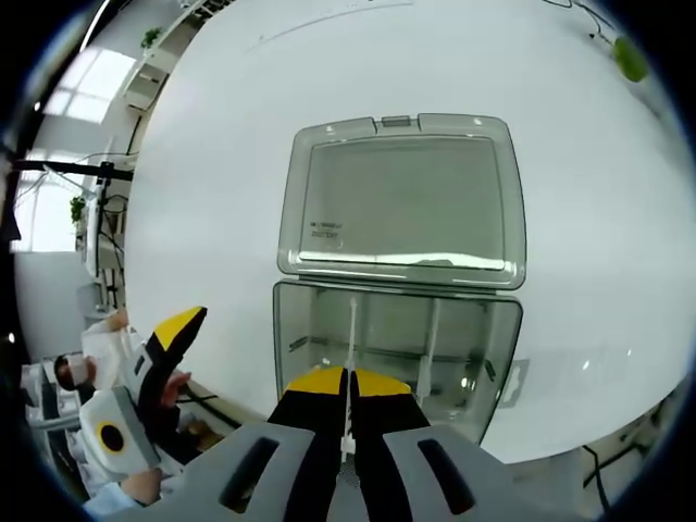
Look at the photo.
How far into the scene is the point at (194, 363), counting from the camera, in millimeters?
Approximately 278 millimeters
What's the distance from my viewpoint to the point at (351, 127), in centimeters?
Approximately 15 centimeters
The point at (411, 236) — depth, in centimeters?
Approximately 14 centimeters
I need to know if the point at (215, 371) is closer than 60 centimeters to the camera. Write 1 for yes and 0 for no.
1
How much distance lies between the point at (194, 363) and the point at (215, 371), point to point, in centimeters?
Approximately 6 centimeters
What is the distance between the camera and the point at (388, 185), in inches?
Approximately 6 inches
